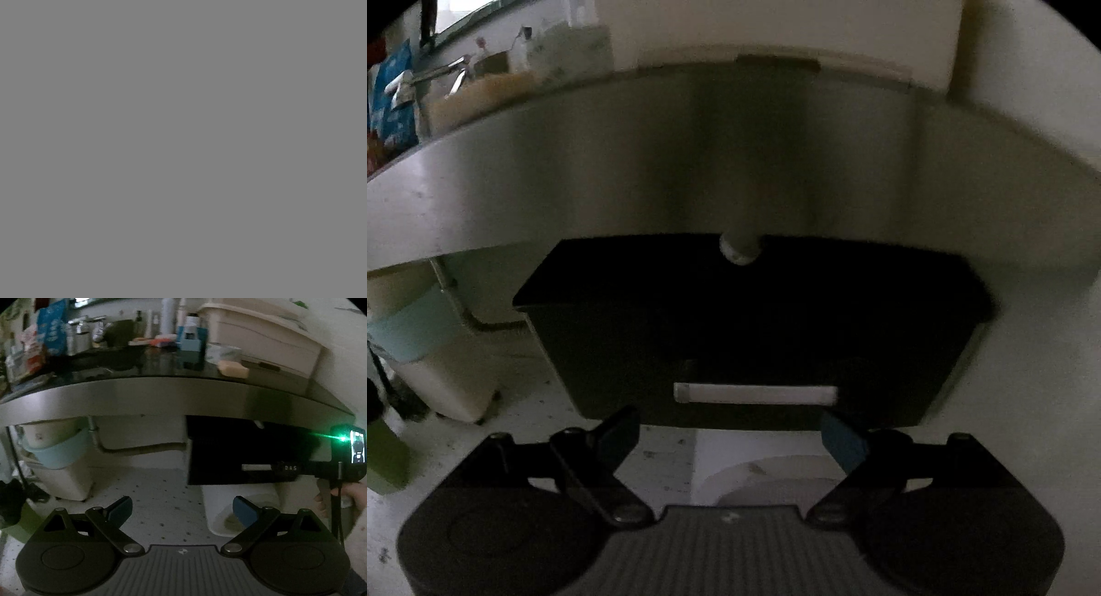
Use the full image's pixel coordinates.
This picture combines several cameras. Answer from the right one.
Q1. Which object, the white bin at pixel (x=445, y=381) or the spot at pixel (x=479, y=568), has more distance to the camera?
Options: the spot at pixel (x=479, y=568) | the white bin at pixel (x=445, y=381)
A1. the white bin at pixel (x=445, y=381)

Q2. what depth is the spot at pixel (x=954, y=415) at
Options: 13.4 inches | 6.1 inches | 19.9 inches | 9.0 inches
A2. 13.4 inches

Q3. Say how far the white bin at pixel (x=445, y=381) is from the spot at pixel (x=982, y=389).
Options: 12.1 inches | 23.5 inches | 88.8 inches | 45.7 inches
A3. 45.7 inches

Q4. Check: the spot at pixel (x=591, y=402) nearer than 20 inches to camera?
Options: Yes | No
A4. Yes

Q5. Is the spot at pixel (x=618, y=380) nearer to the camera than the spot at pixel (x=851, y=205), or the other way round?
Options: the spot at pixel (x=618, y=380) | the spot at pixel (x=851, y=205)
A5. the spot at pixel (x=851, y=205)

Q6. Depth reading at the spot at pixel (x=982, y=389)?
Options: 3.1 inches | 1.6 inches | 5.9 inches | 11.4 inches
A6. 11.4 inches

